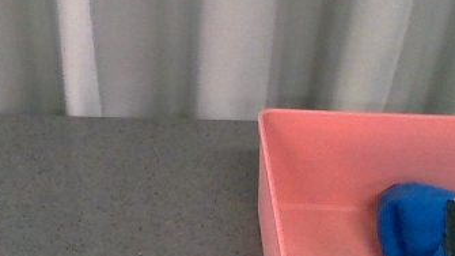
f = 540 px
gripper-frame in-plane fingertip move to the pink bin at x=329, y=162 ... right by 14.6 cm and down by 24.7 cm
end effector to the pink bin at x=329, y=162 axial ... 33.0 cm
